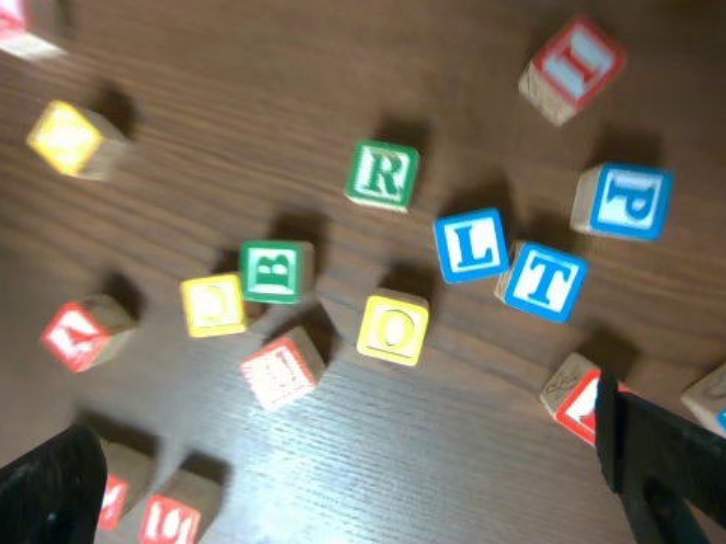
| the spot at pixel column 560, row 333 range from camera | 26.1 cm |
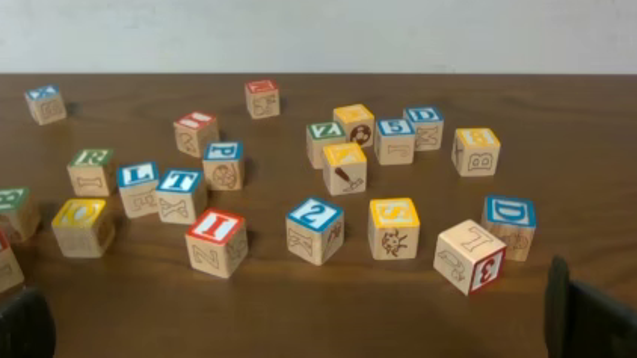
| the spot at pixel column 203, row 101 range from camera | 54.3 cm |
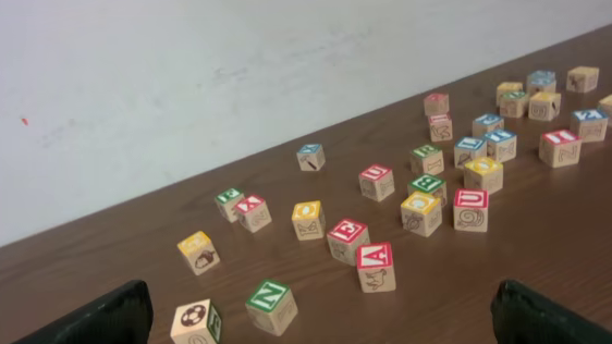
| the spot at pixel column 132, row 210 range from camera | 56.0 cm |
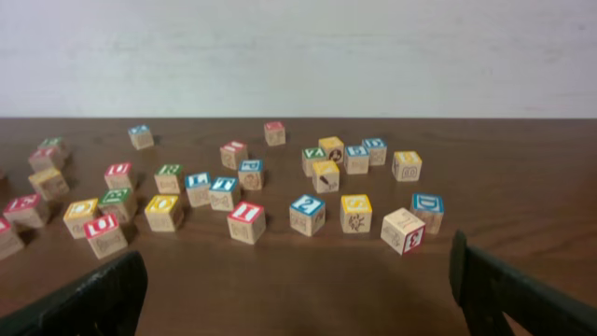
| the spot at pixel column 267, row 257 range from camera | 31.1 cm |
